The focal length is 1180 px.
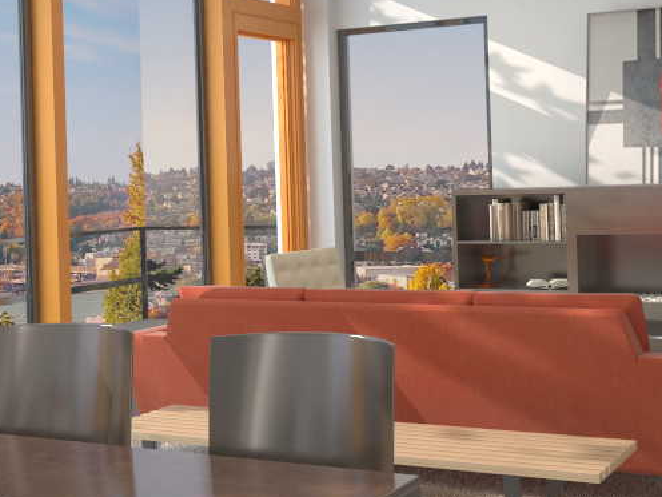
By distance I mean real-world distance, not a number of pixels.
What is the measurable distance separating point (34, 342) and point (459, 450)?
1674mm

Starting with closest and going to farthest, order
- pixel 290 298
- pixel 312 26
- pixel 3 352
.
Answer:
pixel 3 352, pixel 290 298, pixel 312 26

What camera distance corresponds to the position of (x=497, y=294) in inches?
183

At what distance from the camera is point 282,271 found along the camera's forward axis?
755 cm

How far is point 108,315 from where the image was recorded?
8.21m

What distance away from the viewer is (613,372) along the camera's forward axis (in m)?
4.40

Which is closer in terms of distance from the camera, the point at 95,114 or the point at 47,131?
the point at 47,131

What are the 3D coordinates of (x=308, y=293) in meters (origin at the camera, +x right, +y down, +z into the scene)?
(-0.09, 0.19, 5.04)

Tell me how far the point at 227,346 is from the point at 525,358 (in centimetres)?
201

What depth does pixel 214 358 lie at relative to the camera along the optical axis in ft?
9.14

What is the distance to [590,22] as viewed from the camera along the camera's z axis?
902 centimetres

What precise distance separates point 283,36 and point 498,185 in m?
2.19

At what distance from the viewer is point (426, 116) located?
996 cm

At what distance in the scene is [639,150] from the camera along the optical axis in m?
8.74

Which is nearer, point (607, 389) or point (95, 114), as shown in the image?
point (607, 389)

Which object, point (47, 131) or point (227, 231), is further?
point (227, 231)

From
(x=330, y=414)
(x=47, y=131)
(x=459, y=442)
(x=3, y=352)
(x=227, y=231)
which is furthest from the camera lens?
(x=227, y=231)

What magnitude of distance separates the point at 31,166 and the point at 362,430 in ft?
17.2

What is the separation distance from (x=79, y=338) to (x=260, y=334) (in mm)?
583

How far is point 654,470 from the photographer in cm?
444

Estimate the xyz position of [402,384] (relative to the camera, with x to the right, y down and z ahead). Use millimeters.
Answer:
(288, 542, 4828)

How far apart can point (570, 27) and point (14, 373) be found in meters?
7.00

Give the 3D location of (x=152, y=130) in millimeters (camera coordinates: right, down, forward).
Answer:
(-1304, -865, 8625)
